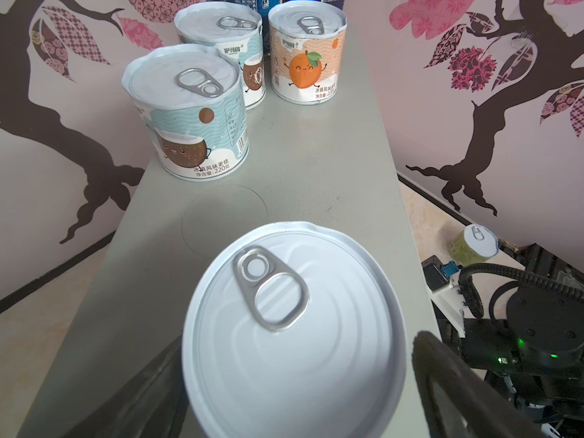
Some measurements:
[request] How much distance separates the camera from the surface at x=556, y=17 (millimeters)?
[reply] 365 mm
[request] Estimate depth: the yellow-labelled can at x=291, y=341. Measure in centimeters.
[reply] 8.4 cm
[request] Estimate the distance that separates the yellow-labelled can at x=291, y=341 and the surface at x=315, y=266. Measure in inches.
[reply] 1.0 in
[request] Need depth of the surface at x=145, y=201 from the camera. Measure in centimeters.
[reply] 18.5 cm
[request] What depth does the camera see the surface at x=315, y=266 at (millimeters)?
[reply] 96 mm
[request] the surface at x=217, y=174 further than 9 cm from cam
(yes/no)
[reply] Yes
